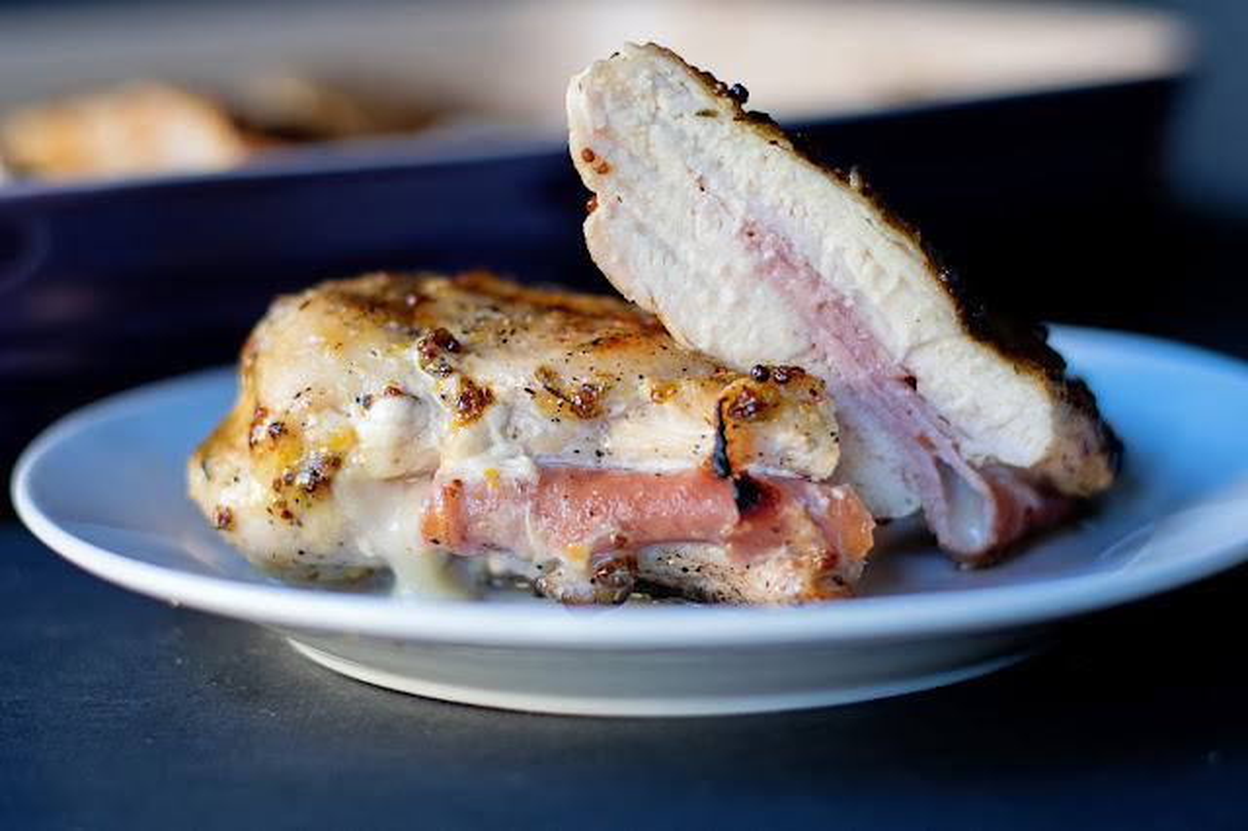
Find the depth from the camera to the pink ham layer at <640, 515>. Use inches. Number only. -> 12.8
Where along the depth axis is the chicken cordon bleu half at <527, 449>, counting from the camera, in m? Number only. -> 0.333
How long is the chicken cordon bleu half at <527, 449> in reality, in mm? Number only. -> 95
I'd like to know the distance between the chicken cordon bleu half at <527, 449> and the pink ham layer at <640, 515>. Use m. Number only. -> 0.021
